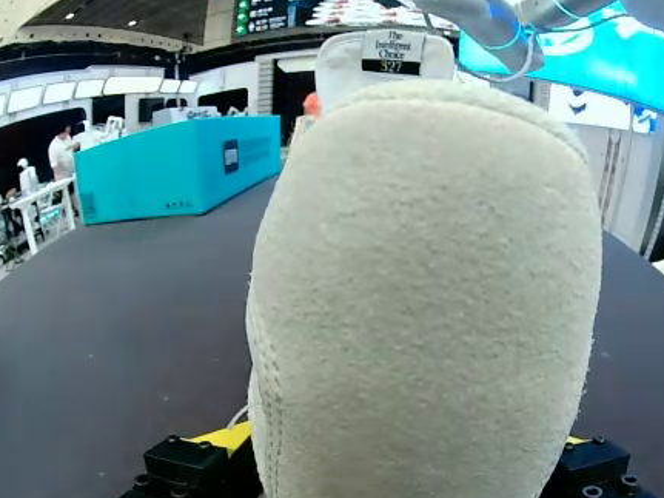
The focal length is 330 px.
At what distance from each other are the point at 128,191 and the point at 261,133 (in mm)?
290

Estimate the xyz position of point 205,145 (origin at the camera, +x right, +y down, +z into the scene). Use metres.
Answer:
(-0.187, -0.154, 0.436)

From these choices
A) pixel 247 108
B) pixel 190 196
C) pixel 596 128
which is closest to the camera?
pixel 190 196

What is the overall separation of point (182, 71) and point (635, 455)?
686.7 cm

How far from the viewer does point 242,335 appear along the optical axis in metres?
0.191

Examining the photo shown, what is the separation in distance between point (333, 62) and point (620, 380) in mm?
254

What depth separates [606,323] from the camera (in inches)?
7.08

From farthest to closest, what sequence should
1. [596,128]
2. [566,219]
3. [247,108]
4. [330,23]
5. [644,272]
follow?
[247,108] → [330,23] → [596,128] → [644,272] → [566,219]

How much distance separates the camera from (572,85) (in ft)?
3.287

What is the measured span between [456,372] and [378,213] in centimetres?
2.5

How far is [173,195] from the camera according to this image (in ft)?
1.459

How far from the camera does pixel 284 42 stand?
4.701 meters

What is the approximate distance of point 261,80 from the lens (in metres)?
4.994

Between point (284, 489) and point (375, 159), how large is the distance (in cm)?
5.9

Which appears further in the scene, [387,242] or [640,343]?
[640,343]

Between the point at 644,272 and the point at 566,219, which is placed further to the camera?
the point at 644,272

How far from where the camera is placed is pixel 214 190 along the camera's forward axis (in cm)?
47.7

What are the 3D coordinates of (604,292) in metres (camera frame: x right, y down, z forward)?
(0.253, 0.031, 0.225)

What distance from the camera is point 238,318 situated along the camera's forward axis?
208 millimetres

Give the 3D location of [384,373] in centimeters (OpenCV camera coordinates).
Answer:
(0.7, 1.7, 4.2)

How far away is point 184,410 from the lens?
0.133 metres

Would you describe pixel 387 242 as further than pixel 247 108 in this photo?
No

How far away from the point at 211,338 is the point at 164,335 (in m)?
0.037
